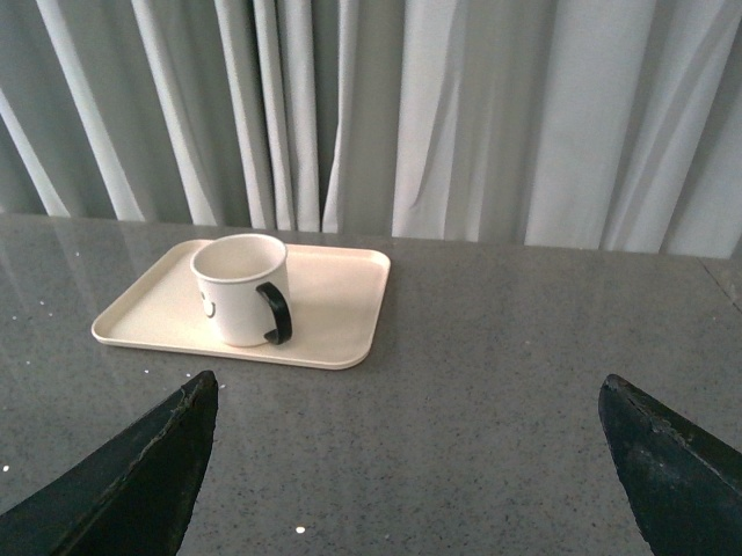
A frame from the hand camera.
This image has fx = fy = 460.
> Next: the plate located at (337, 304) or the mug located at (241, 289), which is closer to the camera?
the mug
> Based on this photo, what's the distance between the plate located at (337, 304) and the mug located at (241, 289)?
5.6 in
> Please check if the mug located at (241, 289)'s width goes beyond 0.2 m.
no
